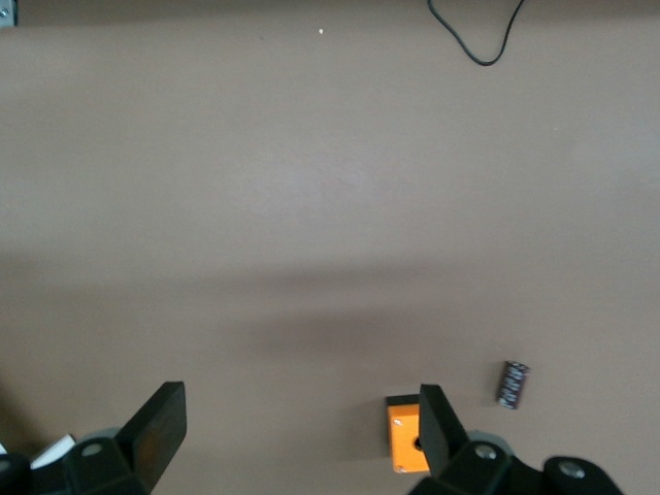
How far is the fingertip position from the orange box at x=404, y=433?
approximately 41.7 centimetres

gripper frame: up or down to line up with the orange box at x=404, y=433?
down

